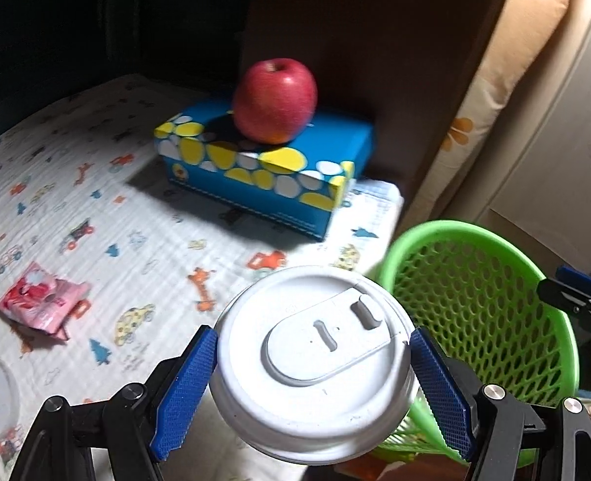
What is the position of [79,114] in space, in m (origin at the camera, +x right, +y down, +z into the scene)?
(-0.452, -0.262, 0.470)

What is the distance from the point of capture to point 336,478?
0.610 m

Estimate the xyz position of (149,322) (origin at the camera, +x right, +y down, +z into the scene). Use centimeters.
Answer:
(-13.5, 7.3, 24.8)

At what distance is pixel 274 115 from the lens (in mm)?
259

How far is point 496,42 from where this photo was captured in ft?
1.330

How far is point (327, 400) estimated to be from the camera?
10.0 centimetres

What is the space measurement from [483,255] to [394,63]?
260mm

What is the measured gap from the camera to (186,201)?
352mm

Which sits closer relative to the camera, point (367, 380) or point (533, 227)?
point (367, 380)

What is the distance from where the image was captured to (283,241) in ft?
1.065

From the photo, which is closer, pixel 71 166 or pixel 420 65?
pixel 420 65

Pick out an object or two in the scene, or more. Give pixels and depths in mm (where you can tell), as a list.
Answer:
- blue tissue box (263, 164): 279 mm
- pink snack packet (42, 301)
- worktop (155, 247): 303 mm
- green basket (524, 271): 296 mm
- apple (275, 100): 251 mm
- white cup lid (312, 365): 106 mm

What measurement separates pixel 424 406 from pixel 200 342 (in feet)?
0.539

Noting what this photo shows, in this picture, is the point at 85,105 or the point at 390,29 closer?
the point at 390,29

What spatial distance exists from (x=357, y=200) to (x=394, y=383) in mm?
304

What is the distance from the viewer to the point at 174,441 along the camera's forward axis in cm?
6.9

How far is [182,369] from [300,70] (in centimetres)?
27.4

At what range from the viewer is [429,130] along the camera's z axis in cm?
34.0
